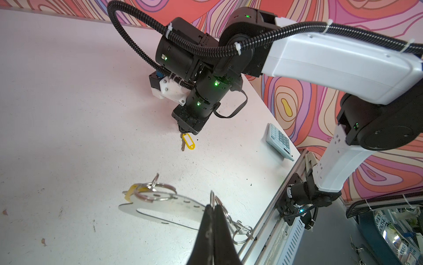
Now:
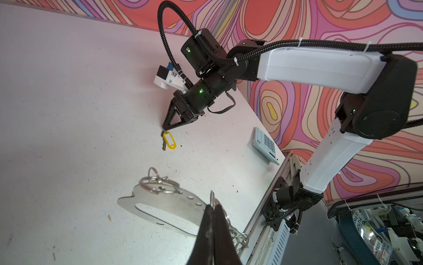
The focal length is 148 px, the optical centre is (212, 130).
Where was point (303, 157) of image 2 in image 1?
[320, 154]
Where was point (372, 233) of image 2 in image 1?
[397, 236]
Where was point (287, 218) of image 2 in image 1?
[302, 215]
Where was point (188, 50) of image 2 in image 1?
moved
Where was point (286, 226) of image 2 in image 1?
[300, 221]
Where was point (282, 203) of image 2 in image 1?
[297, 199]
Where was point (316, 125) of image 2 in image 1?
[334, 121]
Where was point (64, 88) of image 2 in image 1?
[96, 86]
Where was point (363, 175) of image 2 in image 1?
[387, 174]
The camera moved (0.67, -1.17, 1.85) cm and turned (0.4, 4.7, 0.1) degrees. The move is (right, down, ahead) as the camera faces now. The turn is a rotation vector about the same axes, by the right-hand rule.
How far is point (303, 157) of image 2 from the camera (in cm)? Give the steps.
Match in image 1: (320, 154)
Lens distortion: small
With the camera's turn undone = (320, 154) rotated by (-0.4, -4.7, -0.1) degrees = (303, 154)
Shift in y = 154 - 157 = -3 px, too small to triangulate
Estimated depth ≈ 73.0 cm
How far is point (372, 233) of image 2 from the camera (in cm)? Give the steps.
Match in image 1: (397, 236)
Lens distortion: small, but non-square pixels can throw off triangulation
Estimated depth ≈ 65.2 cm
